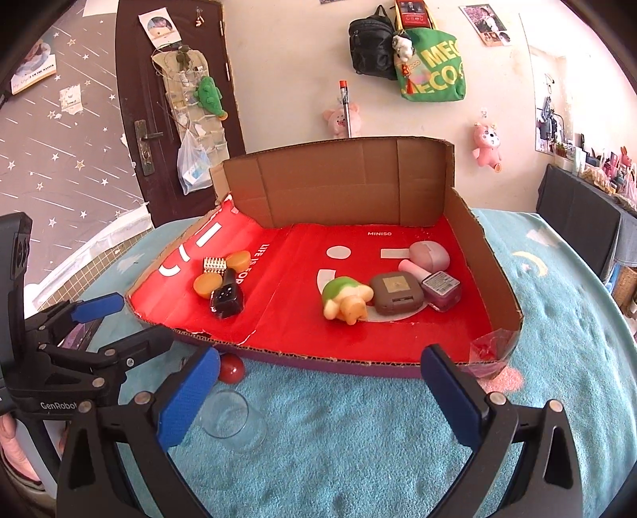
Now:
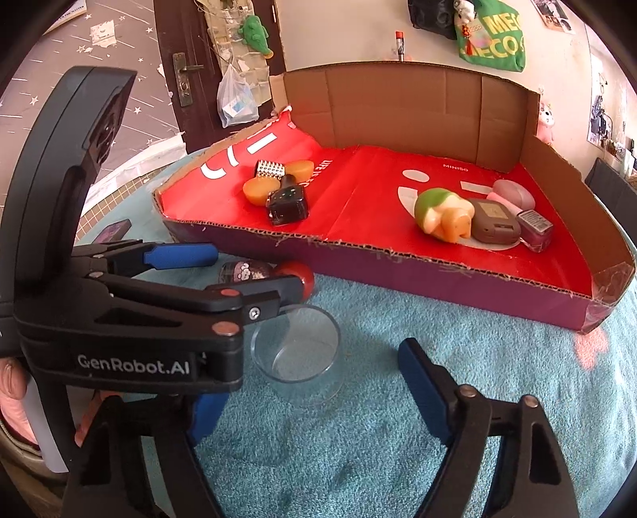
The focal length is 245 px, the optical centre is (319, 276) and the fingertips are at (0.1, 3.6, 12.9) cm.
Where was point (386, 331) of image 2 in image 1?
[295, 401]
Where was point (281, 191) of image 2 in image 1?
[221, 289]
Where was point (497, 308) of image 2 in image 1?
[387, 375]
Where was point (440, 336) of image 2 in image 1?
[335, 402]
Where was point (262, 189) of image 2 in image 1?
[207, 286]
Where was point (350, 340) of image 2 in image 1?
[269, 408]
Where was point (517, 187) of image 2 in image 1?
[431, 248]
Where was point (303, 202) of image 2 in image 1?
[238, 299]
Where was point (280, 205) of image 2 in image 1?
[218, 306]
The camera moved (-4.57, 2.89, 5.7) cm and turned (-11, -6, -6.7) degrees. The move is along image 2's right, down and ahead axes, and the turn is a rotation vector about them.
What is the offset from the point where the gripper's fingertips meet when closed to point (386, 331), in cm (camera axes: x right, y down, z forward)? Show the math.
In image 1: (295, 401)
Lens distortion: too large to triangulate
Depth by eye: about 12.8 cm
Right of the camera: about 3.7 cm
Down from the camera: about 3.0 cm
Offset = (right, down, depth) - fingertips = (3.7, 3.0, 12.8) - (0.1, 3.6, 12.9) = (3.6, -0.6, -0.1) cm
Between the fingers? maybe
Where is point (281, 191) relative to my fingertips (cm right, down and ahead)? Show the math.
In image 1: (221, 289)
Lens distortion: too large to triangulate
Depth by eye: about 20.4 cm
Right of the camera: about -3.3 cm
Down from the camera: about -7.5 cm
Offset = (right, down, depth) - fingertips = (-3.3, -7.5, 20.4) - (0.1, 3.6, 12.9) = (-3.4, -11.1, 7.5) cm
Between the fingers? no
